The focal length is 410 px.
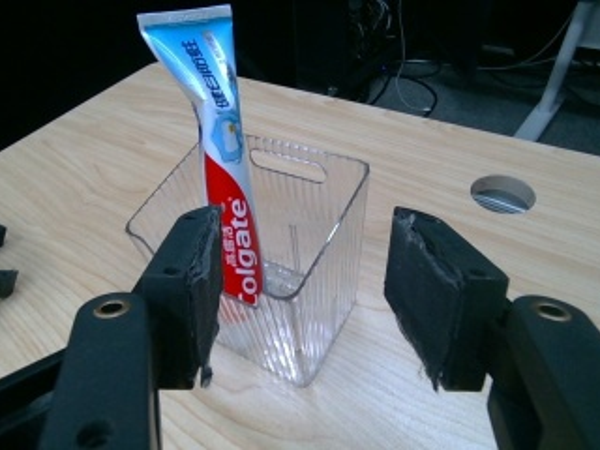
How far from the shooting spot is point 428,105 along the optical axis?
1.629 meters

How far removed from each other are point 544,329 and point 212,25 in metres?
0.217

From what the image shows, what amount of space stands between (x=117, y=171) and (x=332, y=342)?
313 mm

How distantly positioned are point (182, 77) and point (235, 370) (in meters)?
0.182

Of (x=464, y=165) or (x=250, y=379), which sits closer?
(x=250, y=379)

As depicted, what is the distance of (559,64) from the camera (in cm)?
136.4

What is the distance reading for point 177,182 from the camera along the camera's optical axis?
0.241m

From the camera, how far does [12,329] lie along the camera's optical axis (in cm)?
30.7

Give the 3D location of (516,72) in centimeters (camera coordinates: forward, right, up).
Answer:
(173.3, 89.0, 63.1)

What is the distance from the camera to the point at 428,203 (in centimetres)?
35.5

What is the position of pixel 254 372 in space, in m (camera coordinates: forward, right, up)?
(0.264, -0.030, -0.096)

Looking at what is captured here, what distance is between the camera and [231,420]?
0.799 ft

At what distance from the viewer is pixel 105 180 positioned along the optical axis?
1.405ft

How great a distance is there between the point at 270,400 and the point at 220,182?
5.40 inches

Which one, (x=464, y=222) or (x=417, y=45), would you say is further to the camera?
(x=417, y=45)

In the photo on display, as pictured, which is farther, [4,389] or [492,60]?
[492,60]

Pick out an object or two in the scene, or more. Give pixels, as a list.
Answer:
- clear plastic bin [317, 233]

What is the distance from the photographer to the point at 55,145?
0.492m
